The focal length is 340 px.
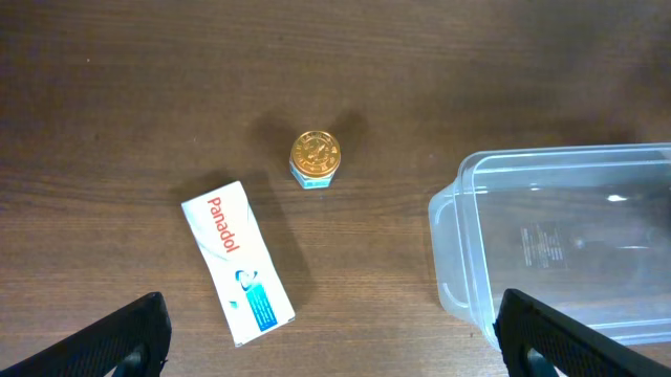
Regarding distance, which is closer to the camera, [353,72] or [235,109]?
[235,109]

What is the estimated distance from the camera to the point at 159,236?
0.970ft

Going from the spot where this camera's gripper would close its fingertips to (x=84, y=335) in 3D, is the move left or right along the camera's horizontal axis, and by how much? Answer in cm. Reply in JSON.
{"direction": "left", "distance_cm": 5.0}

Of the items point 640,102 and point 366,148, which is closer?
point 366,148

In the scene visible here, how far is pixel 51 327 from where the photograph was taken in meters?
0.271

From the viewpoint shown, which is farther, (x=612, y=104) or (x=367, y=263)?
(x=612, y=104)

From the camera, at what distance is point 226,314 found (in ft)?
0.845

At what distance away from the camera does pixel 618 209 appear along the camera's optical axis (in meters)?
0.345

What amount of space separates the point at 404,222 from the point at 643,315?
0.246m

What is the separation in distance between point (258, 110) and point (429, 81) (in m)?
0.180

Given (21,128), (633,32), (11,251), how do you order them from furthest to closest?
(633,32) → (21,128) → (11,251)

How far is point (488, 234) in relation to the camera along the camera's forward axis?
1.068 feet

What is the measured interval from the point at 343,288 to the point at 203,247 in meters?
0.123

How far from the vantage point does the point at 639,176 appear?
0.325 m

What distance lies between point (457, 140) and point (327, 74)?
14.9 centimetres

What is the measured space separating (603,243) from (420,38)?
0.282 m

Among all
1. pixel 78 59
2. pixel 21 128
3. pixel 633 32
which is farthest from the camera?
pixel 633 32

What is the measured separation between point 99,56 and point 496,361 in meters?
0.471

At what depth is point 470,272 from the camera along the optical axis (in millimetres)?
221

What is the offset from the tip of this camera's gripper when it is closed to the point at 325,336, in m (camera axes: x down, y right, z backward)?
(0.092, -0.009, -0.195)

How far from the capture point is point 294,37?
0.356 meters

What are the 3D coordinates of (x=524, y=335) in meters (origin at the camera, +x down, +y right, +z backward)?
(0.036, 0.046, -0.083)

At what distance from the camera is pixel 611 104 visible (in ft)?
1.233

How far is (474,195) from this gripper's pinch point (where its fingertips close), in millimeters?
167

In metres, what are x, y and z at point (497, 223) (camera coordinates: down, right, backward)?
(0.033, 0.155, -0.329)

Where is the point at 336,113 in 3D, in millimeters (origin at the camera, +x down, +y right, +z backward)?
(-76, -1, -340)

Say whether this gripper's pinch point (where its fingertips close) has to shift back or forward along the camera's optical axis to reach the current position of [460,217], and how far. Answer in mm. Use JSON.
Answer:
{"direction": "forward", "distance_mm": 137}
